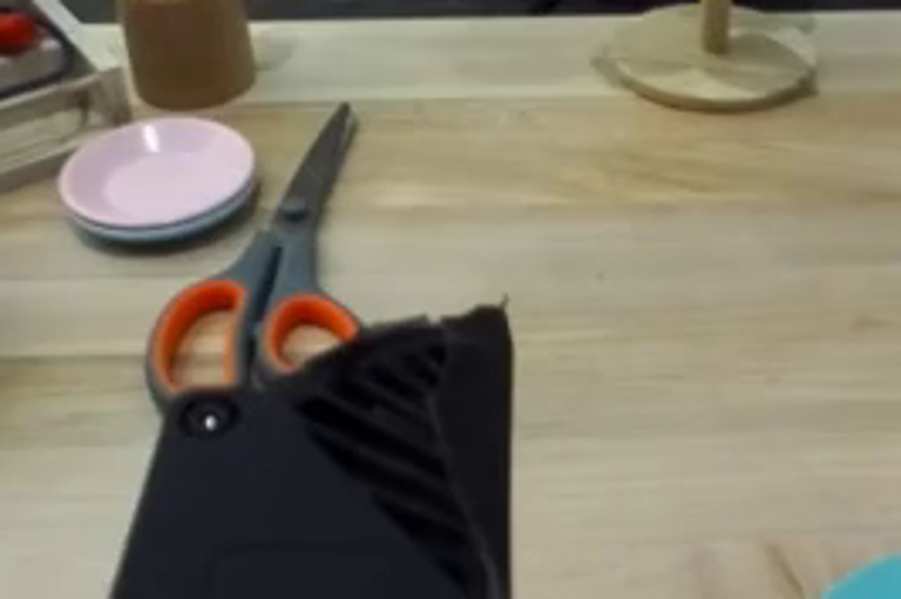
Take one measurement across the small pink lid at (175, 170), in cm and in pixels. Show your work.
Physical size ≈ 7.9 cm
Opposite edges: (58, 180), (250, 165)
Size in the image = sqrt((250 - 58)^2 + (180 - 165)^2) = 193 px
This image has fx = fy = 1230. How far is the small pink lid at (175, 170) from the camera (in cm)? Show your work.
Distance = focal length * physical size / size in the image = 1230 * 7.9 / 193 = 50.3 cm
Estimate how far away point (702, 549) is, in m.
0.371
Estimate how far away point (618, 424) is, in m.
0.415
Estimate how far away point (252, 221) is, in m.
0.512
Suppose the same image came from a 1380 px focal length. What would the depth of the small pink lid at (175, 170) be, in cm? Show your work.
Distance = focal length * physical size / size in the image = 1380 * 7.9 / 193 = 56.5 cm
